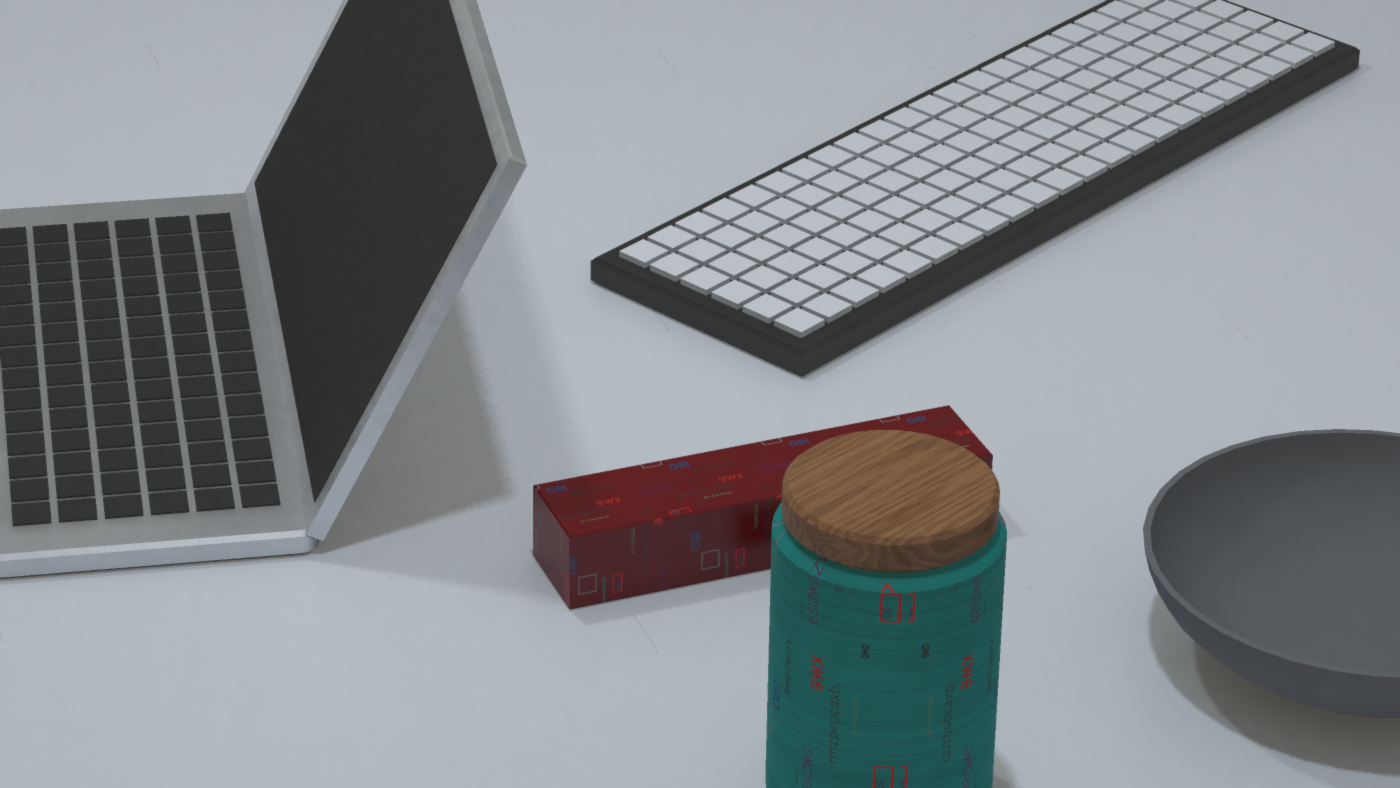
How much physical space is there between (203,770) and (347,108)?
39.3cm

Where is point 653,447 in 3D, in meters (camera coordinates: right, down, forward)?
(-0.020, 0.023, 1.875)

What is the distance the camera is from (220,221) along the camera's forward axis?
2022 mm

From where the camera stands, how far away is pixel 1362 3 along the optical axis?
7.476ft

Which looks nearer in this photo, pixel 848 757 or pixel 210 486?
pixel 848 757

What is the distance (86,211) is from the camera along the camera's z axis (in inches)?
79.96

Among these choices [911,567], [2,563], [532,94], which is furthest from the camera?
[532,94]

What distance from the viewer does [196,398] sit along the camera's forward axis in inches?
74.11

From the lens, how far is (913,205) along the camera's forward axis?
2.037m

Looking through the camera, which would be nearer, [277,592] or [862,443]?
[862,443]

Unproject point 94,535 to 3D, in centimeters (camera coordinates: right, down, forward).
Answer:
(-25.0, 5.8, 178.4)

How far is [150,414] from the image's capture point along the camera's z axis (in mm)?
1868

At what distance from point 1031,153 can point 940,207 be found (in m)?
0.074

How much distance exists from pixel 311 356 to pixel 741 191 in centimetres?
27.3

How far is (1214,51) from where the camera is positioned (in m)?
2.187

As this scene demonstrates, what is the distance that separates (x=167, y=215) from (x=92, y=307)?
0.310 ft

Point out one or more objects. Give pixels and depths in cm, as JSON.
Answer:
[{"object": "jar", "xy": [885, 616], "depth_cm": 156.0}]

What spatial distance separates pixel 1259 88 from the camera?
2.157 metres
